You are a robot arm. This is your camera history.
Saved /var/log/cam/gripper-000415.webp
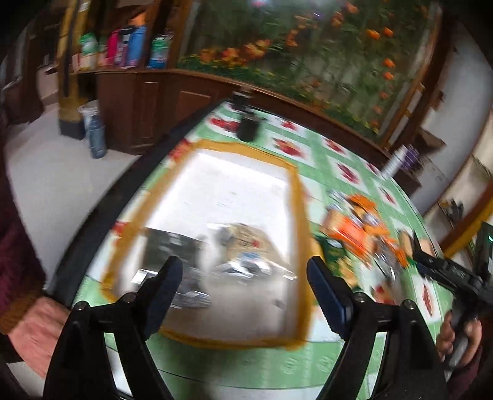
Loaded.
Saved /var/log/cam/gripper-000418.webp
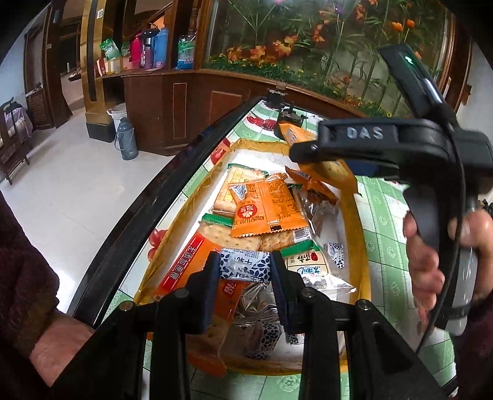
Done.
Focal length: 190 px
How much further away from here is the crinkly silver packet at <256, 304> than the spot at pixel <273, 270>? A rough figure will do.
4 centimeters.
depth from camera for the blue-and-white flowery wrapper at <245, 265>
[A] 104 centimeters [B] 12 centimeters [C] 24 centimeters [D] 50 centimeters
B
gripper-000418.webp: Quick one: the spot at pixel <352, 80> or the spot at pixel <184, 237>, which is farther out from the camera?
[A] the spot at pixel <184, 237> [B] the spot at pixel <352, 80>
B
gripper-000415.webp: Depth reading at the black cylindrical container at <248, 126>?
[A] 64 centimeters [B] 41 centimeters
B
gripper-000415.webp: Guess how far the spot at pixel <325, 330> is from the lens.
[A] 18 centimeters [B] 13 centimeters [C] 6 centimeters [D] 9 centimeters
A
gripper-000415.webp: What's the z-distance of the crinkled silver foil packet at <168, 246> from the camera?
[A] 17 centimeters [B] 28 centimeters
A
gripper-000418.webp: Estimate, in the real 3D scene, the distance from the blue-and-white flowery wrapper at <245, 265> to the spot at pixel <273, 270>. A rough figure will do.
2 centimeters.
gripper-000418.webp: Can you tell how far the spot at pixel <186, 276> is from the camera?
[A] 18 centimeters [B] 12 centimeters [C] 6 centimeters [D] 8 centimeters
B
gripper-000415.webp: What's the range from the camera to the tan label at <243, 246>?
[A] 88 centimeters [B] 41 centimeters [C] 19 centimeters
C
